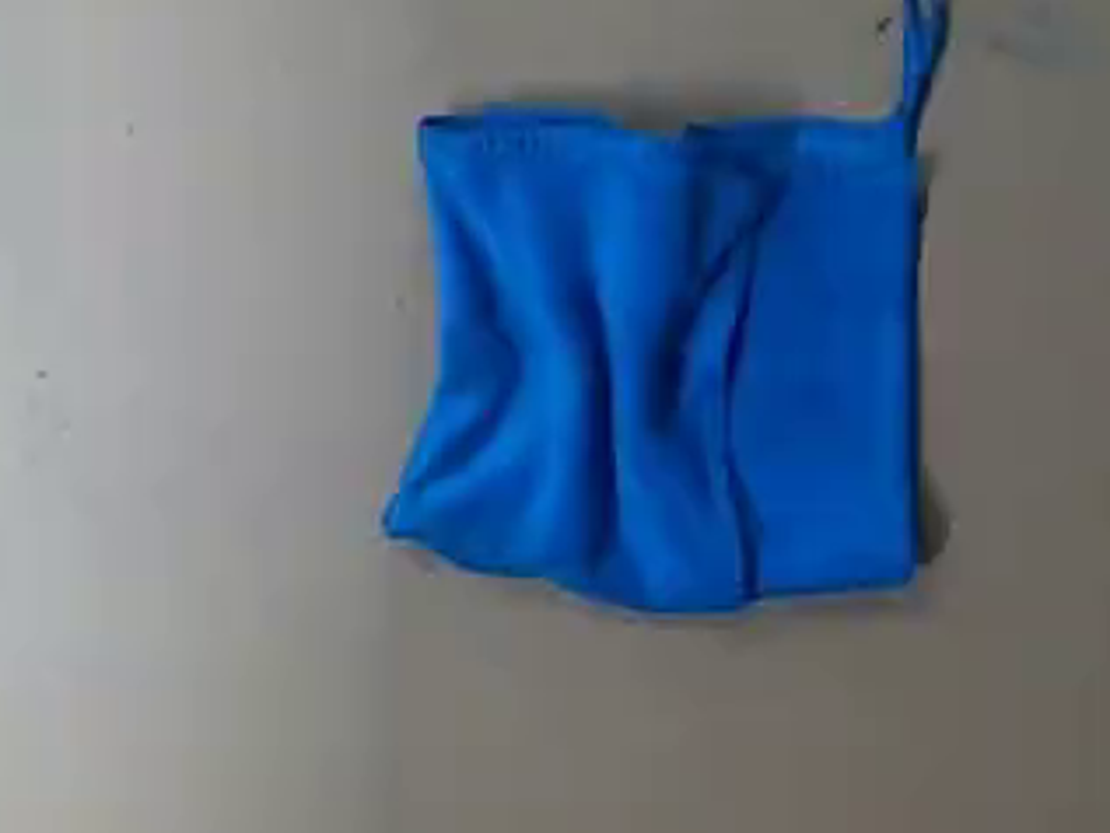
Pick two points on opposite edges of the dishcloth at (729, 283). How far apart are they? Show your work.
Physical size ≈ 14.3 cm
Opposite edges: (435, 272), (914, 291)
Apparent size = √((914 − 435)² + (291 − 272)²) = 479 px
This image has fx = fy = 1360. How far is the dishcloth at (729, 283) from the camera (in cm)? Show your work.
Depth = focal length × physical size / apparent size = 1360 × 14.3 / 479 = 40.6 cm
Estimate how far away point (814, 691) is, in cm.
44.2
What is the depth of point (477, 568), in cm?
42.7
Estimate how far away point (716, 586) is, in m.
0.419
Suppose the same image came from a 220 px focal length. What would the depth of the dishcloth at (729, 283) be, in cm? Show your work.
Depth = focal length × physical size / apparent size = 220 × 14.3 / 479 = 6.6 cm
